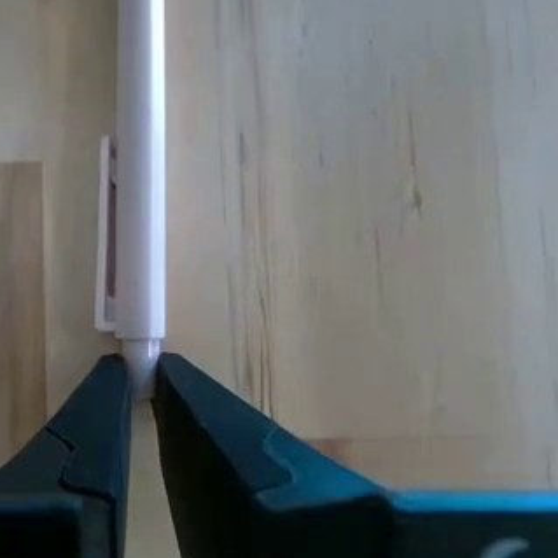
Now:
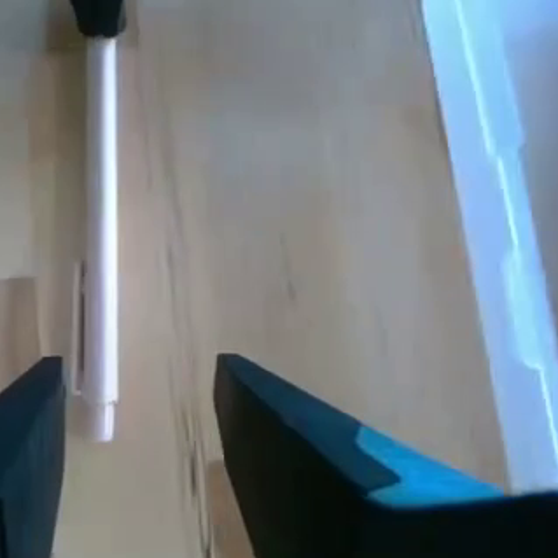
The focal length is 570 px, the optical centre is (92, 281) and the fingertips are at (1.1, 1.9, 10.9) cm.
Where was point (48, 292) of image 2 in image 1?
[58, 181]
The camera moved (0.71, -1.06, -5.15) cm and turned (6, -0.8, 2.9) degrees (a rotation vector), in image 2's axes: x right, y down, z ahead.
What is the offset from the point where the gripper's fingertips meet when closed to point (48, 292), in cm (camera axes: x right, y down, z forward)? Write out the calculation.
In image 1: (58, 181)
Lens distortion: small
Without the rotation = (58, 181) rotated by (-6, 0.8, -2.9) degrees = (63, 243)
Shift in y = 243 − 292 = -49 px
Pixels from centre = 243 − 281 = -38 px
Depth = (focal length × move down − pixels from centre × move ahead) ÷ shift = (570 × (-1.06) − (-38) × (-5.15)) ÷ (-49) = (-604.2 − 195.7) ÷ (-49) = -799.9 ÷ (-49) = 16.3 cm
Right of the camera = (x − centre x) × depth ÷ focal length = (48 − 92) × 16.3 ÷ 570 = -1.3 cm
Down from the camera = (y − centre y) × depth ÷ focal length = (292 − 281) × 16.3 ÷ 570 = 0.3 cm
Offset = (right, down, depth) − fingertips = (-1.3, 0.3, 16.3) − (1.1, 1.9, 10.9) = (-2.4, -1.6, 5.4) cm
Would the fingertips close on that exact spot? no
